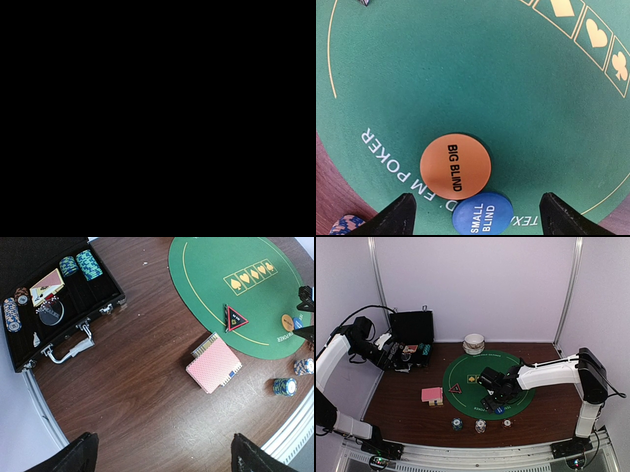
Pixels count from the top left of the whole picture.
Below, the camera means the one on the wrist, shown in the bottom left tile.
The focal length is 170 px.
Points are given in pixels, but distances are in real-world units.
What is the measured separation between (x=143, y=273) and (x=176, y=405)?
0.302 m

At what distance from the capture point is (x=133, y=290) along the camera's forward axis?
1.113ft

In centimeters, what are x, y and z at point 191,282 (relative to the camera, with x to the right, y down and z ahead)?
(7.0, -18.0, 35.0)

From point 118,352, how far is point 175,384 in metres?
0.130

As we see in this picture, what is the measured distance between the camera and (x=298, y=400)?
33.0 cm

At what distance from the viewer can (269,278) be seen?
1.228 ft

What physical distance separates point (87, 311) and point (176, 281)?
0.678 ft

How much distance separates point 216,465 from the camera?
0.972 ft

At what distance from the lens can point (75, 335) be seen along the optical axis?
317 millimetres

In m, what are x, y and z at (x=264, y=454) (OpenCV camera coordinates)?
(0.053, 0.048, 0.063)

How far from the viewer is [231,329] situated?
1.078 feet

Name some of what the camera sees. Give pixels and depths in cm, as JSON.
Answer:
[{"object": "card", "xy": [46, 285], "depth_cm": 30.1}]

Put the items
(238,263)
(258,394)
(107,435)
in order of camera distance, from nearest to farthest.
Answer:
(107,435)
(258,394)
(238,263)

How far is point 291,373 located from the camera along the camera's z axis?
1.111 feet

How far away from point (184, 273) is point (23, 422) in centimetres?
50.5

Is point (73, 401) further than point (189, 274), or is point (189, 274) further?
point (189, 274)

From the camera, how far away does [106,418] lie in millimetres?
298
